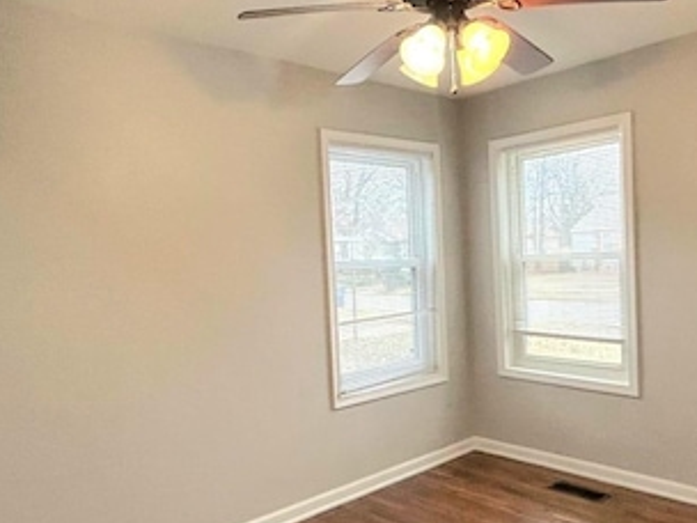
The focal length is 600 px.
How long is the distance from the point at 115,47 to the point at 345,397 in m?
2.10

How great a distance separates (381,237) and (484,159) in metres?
0.89

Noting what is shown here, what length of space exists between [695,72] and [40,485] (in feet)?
11.6

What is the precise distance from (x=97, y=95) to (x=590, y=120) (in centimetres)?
255

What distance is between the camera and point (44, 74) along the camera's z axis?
257cm

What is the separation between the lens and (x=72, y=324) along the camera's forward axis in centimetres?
259

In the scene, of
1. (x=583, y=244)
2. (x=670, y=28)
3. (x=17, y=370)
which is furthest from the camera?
(x=583, y=244)

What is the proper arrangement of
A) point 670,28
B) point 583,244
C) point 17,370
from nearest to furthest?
point 17,370 < point 670,28 < point 583,244

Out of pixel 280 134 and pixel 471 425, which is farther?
pixel 471 425

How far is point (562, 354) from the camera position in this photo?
12.2 ft

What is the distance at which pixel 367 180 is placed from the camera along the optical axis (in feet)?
12.3

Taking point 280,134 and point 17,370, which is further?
point 280,134

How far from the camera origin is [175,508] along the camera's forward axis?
111 inches

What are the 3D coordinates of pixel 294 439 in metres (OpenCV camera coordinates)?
(-0.27, 0.97, 3.23)

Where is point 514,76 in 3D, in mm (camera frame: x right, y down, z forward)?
(1029, -1110, 3629)

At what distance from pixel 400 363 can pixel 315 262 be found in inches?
38.8

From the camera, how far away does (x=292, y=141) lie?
3.28 meters

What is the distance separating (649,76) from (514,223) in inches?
47.2

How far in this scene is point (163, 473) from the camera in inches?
110

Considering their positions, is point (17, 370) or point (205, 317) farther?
point (205, 317)

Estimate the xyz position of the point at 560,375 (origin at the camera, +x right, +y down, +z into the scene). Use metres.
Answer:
(1.35, 0.72, 3.65)

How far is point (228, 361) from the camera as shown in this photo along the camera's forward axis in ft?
9.90

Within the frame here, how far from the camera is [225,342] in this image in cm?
302
